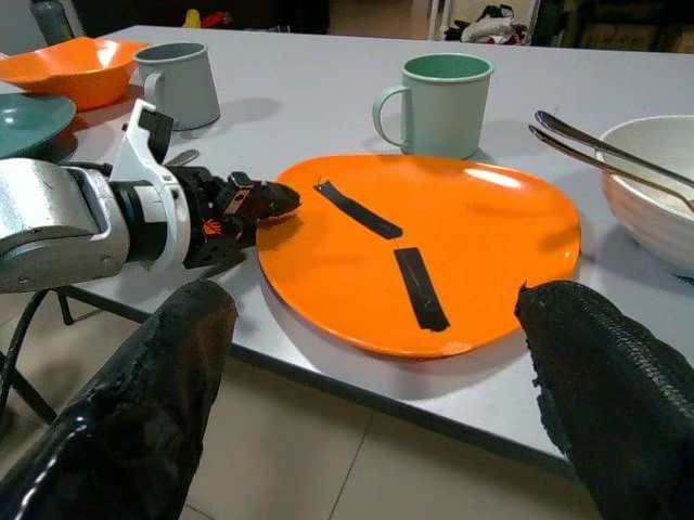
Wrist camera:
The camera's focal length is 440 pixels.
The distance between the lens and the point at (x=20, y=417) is 983 millimeters.
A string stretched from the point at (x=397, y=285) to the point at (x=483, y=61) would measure 244 millimeters.
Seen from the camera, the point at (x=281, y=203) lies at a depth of 316 millimeters.
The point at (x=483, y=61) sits 396 millimeters from the camera.
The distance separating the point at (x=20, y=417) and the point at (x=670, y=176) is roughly 1240 millimeters.
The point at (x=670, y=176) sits 275 millimeters from the camera.
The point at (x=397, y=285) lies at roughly 283 millimeters from the camera.
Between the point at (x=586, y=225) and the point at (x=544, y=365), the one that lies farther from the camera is the point at (x=586, y=225).
